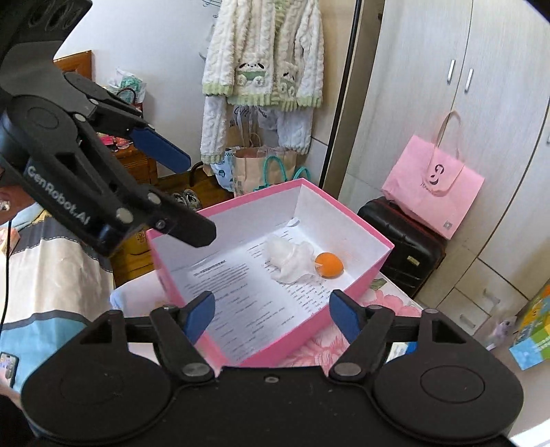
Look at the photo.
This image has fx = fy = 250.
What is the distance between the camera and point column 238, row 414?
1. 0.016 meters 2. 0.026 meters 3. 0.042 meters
3
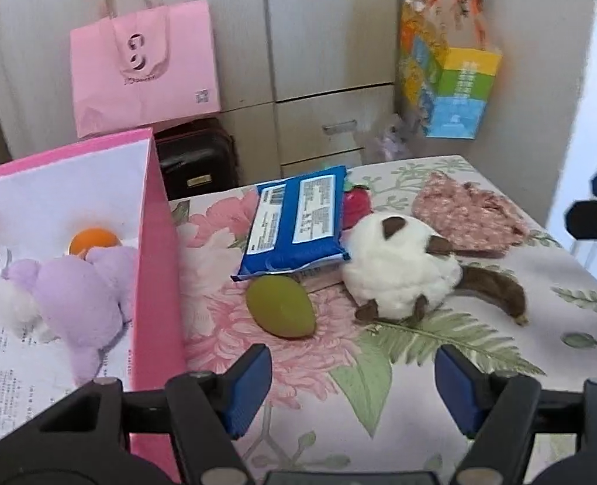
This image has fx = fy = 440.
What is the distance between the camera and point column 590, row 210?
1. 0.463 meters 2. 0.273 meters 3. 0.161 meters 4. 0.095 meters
3
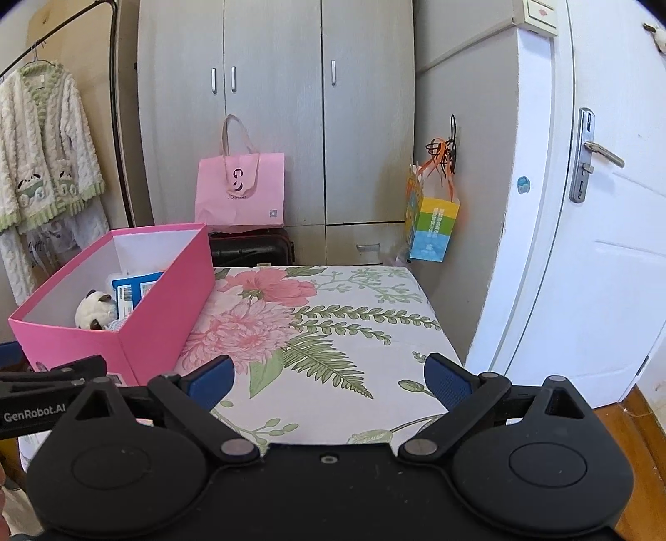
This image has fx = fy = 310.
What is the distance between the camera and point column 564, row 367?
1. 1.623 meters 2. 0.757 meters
2
